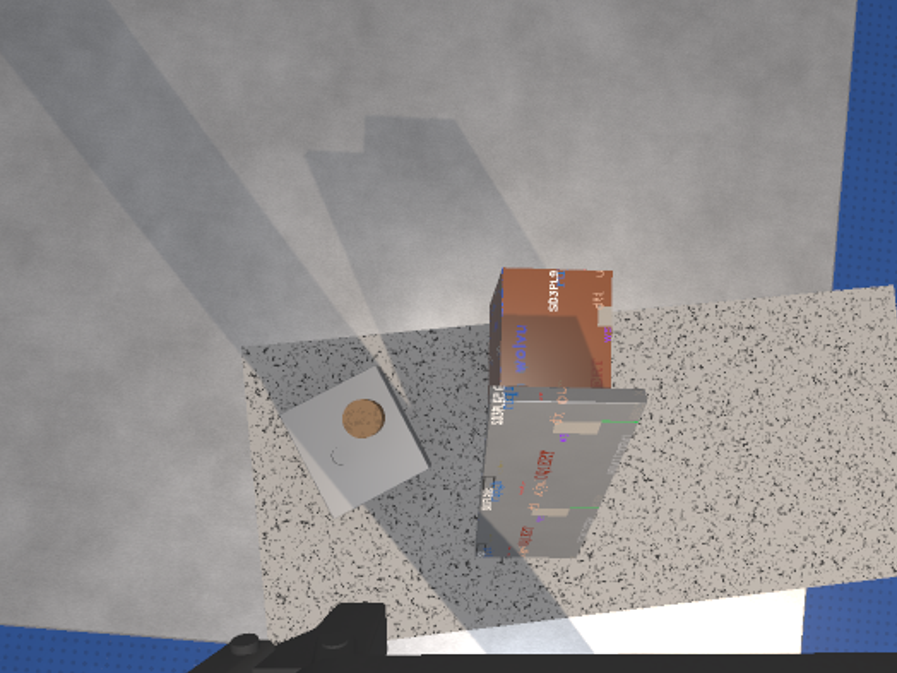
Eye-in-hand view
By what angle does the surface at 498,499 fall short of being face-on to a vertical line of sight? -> Around 61°.
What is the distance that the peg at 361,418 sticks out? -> Around 25 millimetres.
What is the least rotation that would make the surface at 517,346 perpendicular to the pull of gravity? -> Around 0°.
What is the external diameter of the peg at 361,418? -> Around 24 millimetres.
